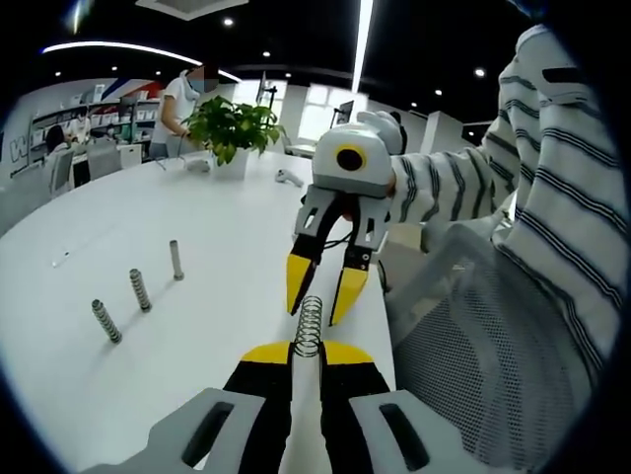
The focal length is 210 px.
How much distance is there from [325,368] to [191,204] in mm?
540

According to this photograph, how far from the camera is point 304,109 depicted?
16.314 ft

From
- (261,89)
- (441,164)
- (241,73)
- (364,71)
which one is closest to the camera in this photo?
(441,164)

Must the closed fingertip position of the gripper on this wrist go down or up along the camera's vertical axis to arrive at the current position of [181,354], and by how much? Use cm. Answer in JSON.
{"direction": "down", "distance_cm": 5.3}

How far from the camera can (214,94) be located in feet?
14.354

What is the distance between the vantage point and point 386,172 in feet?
0.567

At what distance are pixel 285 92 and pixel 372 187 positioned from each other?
20.888 feet

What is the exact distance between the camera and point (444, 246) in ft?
0.870

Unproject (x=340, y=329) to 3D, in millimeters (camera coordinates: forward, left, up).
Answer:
(249, -38, -105)

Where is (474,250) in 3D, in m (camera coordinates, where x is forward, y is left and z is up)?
(0.219, -0.221, -0.005)

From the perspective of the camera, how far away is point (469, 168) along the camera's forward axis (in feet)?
0.806

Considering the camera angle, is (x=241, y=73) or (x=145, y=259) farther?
(x=241, y=73)

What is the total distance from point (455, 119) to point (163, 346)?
5729 millimetres

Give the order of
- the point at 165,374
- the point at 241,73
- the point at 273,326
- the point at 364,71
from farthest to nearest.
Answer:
1. the point at 241,73
2. the point at 364,71
3. the point at 273,326
4. the point at 165,374

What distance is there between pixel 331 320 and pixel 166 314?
0.198m

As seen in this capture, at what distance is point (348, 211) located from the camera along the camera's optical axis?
8.70 inches

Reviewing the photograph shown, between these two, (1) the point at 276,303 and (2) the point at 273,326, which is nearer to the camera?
(2) the point at 273,326

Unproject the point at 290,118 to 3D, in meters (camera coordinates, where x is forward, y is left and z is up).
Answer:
(5.082, 0.572, 3.570)

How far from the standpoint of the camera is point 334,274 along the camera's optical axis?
35.3 centimetres

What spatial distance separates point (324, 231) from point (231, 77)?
21.188 ft

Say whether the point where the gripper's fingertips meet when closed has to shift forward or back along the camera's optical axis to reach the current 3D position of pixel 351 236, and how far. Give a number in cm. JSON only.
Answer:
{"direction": "forward", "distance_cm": 7.0}

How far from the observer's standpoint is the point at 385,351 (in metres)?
0.228

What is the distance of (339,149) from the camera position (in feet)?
0.533

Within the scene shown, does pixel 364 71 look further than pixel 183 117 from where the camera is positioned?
Yes

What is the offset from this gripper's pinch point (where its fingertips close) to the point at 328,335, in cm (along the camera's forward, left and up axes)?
(12.2, -1.8, -4.9)

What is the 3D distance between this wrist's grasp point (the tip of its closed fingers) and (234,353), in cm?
12.2

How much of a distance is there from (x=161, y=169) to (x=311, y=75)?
17.893 feet
